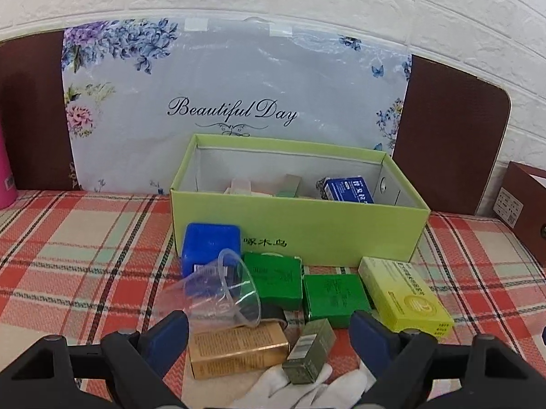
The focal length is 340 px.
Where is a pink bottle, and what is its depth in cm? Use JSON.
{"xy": [2, 190], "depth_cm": 41.5}
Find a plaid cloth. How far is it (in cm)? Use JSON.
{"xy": [76, 265], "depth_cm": 34.4}
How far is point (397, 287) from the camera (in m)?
0.33
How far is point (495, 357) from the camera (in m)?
0.08
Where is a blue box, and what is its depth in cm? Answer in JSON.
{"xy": [337, 188], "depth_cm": 42.7}
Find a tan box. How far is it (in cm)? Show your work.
Pixel: (241, 349)
Endpoints: (189, 357), (288, 342)
Apparent span = √((288 - 189)² + (357 - 342)²) = 100 px
Actual span ≈ 8.1 cm
Depth = focal length · actual span / apparent span = 340 · 8.1 / 100 = 27.5 cm
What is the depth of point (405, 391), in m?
0.07
